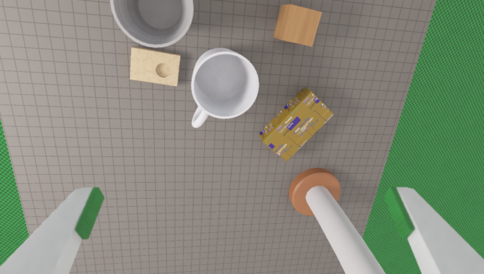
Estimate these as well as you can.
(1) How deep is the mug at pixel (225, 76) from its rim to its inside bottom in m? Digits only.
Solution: 0.066
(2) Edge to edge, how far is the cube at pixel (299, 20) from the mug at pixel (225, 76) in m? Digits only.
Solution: 0.051
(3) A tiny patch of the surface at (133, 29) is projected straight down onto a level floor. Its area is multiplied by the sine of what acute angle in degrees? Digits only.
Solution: 9
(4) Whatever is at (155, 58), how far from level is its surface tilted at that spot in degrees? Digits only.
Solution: 0
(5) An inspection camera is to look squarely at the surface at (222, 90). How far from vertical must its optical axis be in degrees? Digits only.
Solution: 0
